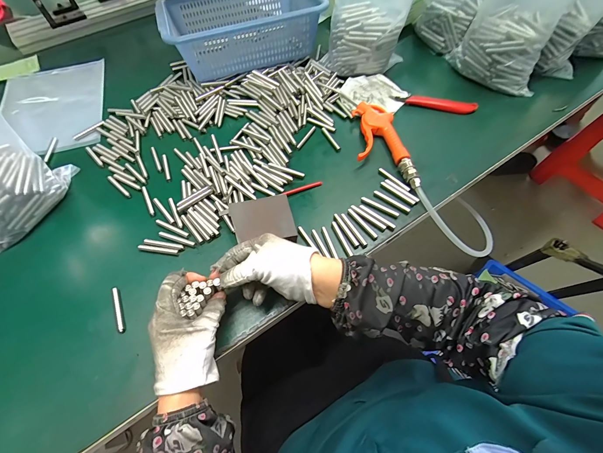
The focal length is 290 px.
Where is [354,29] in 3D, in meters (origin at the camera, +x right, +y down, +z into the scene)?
(0.093, -0.344, 0.500)

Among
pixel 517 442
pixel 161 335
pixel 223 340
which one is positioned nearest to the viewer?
pixel 517 442

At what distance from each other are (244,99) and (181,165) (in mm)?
186

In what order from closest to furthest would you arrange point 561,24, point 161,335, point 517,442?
point 517,442 → point 161,335 → point 561,24

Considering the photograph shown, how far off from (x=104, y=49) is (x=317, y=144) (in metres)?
0.658

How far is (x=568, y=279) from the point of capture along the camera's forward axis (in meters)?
0.847

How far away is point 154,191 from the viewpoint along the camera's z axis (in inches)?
17.56

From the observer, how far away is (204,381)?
27.7 centimetres

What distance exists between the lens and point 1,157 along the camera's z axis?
392 mm

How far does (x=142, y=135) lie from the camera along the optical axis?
20.28 inches

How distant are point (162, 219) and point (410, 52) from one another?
2.160 feet

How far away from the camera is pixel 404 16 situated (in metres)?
0.480

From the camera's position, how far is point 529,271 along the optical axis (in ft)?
3.045

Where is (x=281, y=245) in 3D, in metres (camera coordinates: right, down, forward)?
(-0.022, 0.020, 0.307)

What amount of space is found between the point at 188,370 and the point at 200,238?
6.97 inches

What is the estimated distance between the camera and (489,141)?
508mm

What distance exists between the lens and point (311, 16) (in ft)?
1.718

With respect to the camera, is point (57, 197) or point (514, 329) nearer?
point (514, 329)

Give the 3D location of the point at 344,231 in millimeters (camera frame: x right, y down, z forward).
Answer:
(59, 8, 395)

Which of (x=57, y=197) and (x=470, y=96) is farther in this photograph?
(x=470, y=96)

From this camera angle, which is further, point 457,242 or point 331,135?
point 331,135

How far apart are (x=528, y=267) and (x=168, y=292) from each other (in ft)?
3.511

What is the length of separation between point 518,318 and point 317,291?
0.178 metres
